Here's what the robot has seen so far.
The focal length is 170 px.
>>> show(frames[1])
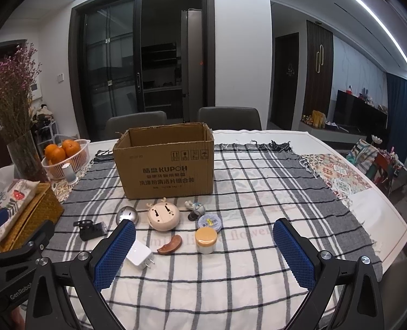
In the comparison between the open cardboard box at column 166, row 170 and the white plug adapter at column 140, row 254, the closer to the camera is the white plug adapter.
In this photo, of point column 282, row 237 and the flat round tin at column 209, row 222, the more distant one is the flat round tin at column 209, row 222.
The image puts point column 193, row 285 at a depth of 0.23m.
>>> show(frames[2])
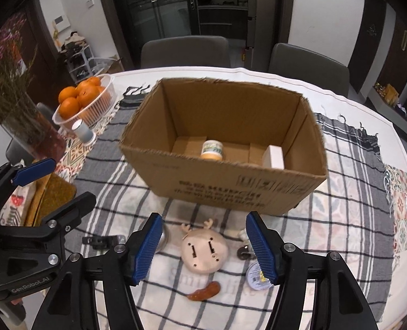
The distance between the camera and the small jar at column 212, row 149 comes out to 0.29m.
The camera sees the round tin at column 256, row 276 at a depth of 0.20m.
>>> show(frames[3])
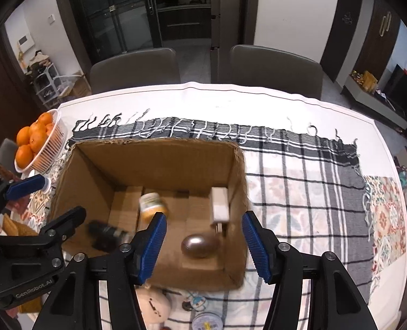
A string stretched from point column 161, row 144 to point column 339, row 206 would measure 0.38m.
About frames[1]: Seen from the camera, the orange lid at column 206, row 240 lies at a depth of 0.27m.
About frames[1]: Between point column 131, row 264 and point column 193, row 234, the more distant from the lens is point column 193, row 234.
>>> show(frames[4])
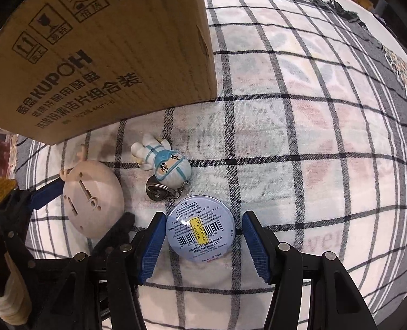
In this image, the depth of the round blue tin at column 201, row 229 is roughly 0.11m.
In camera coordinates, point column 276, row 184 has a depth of 0.12m.
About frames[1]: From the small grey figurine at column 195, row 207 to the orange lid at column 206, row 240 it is 0.10m.
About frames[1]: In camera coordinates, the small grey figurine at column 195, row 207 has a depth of 0.36m.
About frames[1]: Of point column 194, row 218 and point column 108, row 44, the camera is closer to point column 194, row 218.
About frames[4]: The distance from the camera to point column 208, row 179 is 0.13m.
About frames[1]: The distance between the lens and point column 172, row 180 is 0.39m.
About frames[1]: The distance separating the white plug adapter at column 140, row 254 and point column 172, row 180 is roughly 0.19m.
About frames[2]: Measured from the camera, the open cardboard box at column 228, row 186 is 0.19m away.
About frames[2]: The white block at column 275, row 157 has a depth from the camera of 0.26m.
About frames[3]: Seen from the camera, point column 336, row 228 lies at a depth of 0.25m.
